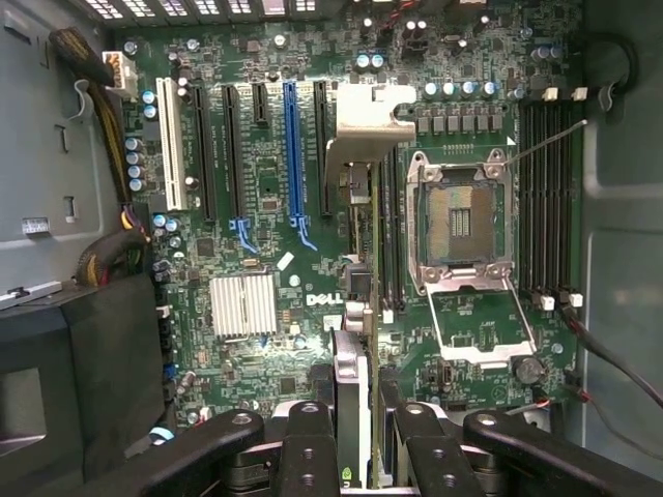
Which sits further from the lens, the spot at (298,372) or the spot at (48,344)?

spot at (298,372)

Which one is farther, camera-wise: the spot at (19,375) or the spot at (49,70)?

spot at (49,70)

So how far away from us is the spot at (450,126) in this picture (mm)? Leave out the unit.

282

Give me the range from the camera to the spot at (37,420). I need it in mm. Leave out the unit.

169

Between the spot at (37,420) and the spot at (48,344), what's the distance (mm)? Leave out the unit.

32

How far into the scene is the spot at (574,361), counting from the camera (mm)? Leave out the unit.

312

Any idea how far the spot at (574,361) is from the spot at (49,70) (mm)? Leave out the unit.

395

